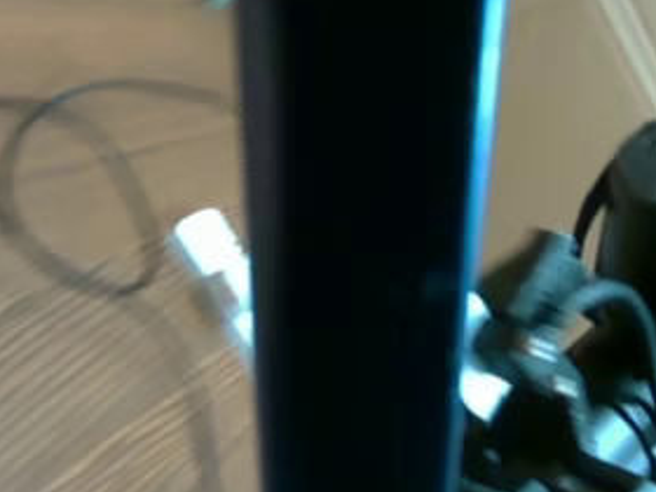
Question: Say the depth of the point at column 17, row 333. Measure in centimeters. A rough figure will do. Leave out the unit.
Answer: 53

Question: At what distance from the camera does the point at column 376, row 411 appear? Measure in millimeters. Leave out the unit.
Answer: 51

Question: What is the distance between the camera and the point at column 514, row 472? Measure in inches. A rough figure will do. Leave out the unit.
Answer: 9

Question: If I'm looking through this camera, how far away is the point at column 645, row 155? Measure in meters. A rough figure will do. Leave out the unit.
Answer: 0.24

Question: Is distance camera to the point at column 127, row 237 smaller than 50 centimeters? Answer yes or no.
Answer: No.

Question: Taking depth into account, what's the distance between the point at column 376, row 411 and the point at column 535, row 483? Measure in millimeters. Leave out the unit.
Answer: 184

